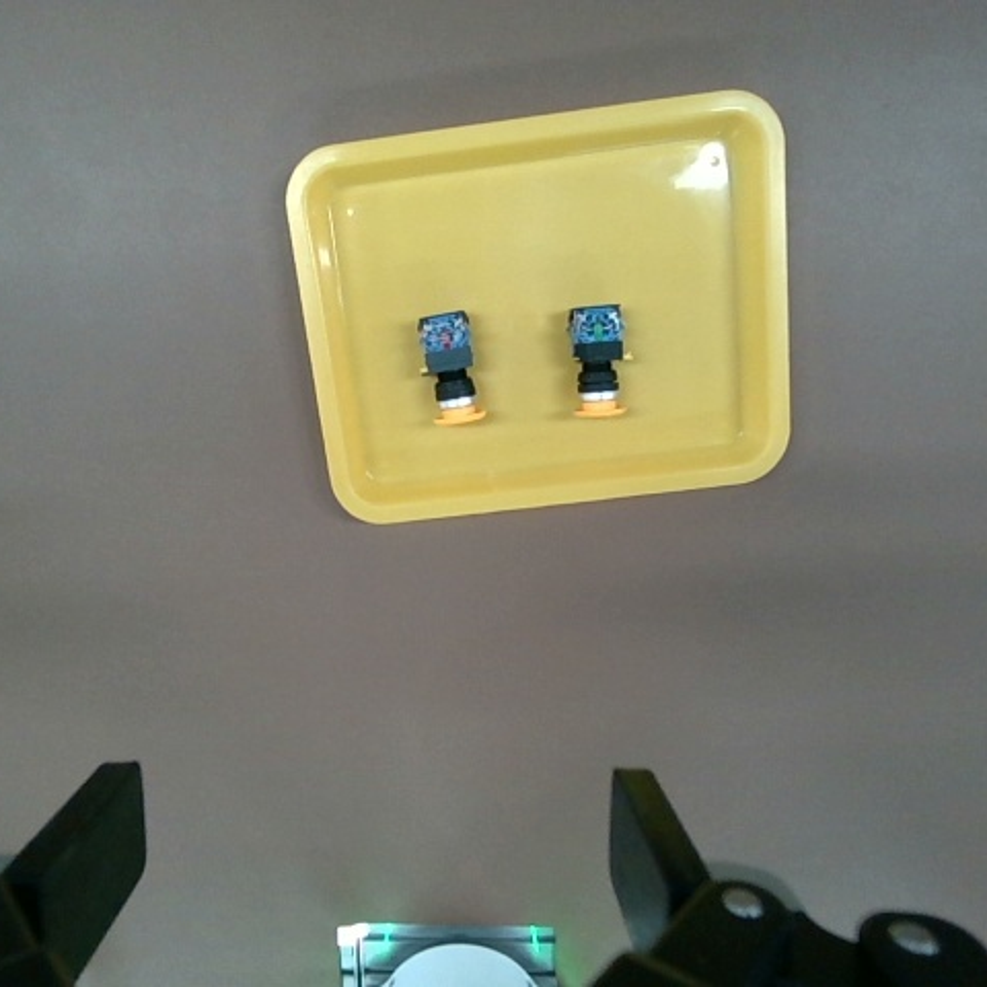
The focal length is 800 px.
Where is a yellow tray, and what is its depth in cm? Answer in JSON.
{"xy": [644, 206], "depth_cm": 55.5}
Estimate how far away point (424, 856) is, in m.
0.69
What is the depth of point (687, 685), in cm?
64.0
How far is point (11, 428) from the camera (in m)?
0.61
